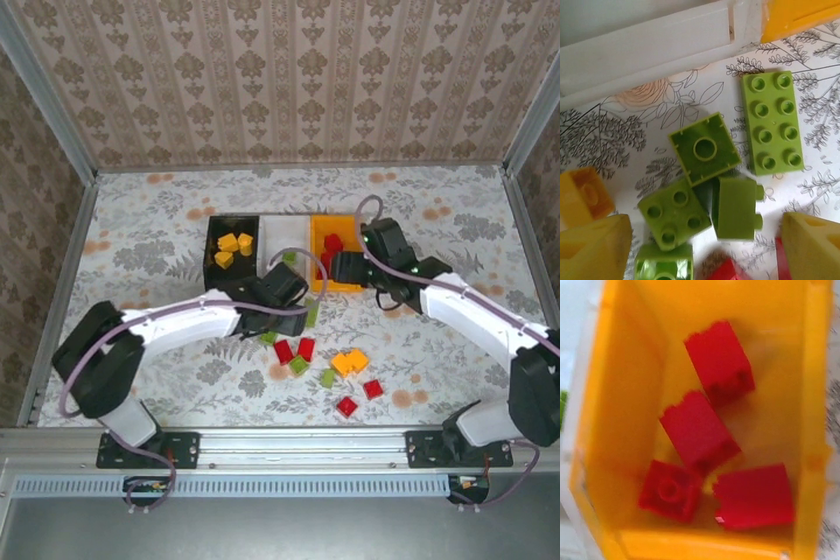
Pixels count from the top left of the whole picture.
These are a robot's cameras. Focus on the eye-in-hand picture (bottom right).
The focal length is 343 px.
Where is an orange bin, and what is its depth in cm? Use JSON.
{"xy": [806, 438], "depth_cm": 14.3}
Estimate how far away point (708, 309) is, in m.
0.219
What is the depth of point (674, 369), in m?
0.255
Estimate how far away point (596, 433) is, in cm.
17.8
